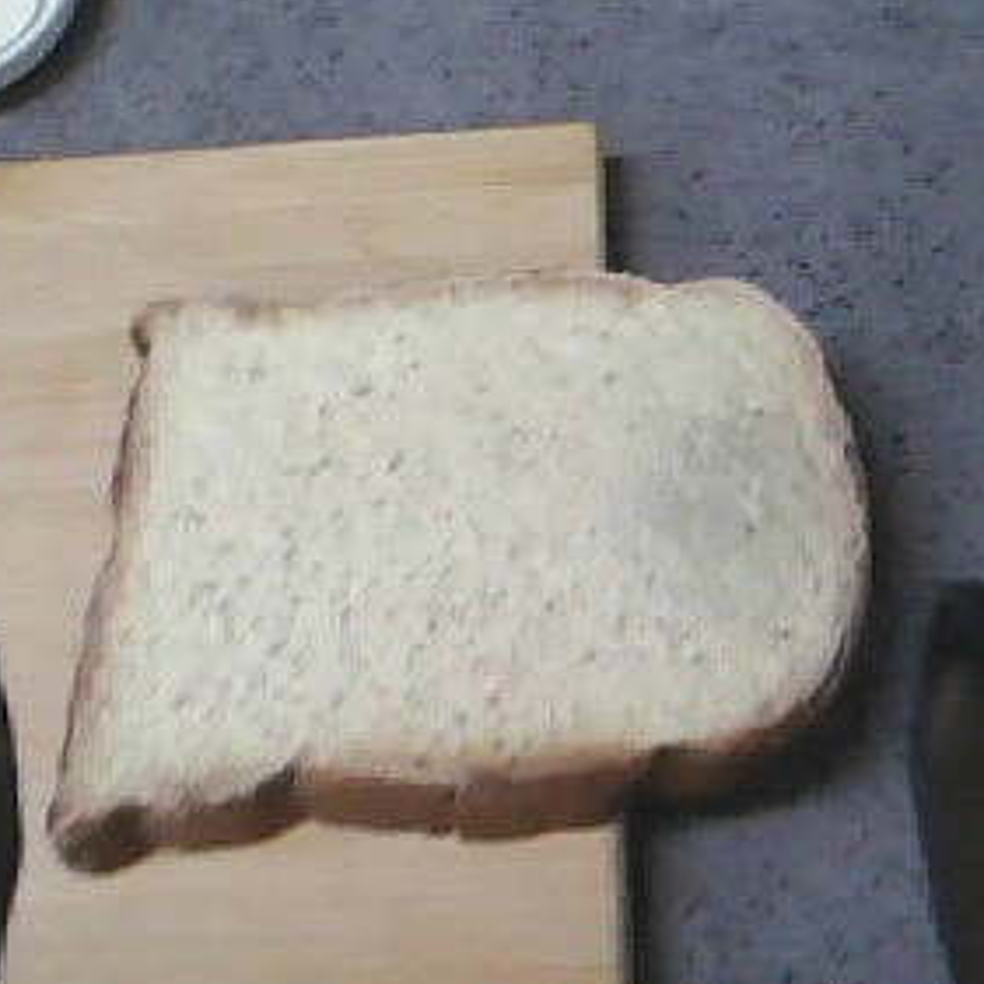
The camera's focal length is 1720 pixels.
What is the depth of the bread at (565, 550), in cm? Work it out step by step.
Actual span ≈ 13.7 cm
Edges: (95, 589), (863, 527)
Span in the image = sqrt((863 - 95)^2 + (589 - 527)^2) = 770 px
Depth = focal length * actual span / span in the image = 1720 * 13.7 / 770 = 30.6 cm
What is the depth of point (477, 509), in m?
0.31
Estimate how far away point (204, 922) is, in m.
0.29
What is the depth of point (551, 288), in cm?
34.1
